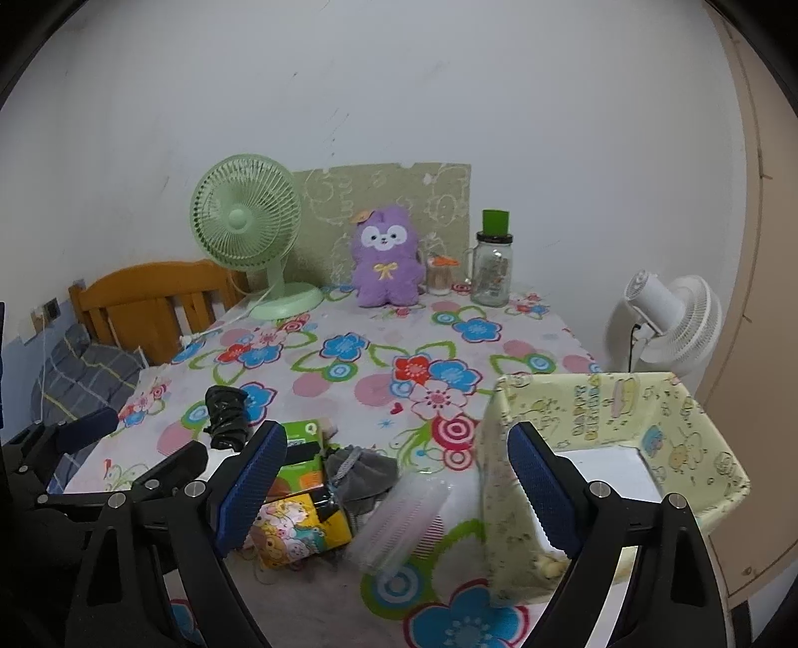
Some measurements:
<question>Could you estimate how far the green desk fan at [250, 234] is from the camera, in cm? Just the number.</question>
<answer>46</answer>
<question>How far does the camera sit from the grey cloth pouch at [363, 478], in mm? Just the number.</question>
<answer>229</answer>
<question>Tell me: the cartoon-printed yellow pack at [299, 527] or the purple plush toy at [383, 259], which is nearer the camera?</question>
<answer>cartoon-printed yellow pack</answer>
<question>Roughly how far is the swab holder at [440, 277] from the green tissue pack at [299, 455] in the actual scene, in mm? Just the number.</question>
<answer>484</answer>
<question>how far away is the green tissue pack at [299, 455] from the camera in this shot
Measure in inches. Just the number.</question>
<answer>10</answer>
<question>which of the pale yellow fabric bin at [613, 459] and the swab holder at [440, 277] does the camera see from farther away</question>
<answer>swab holder</answer>
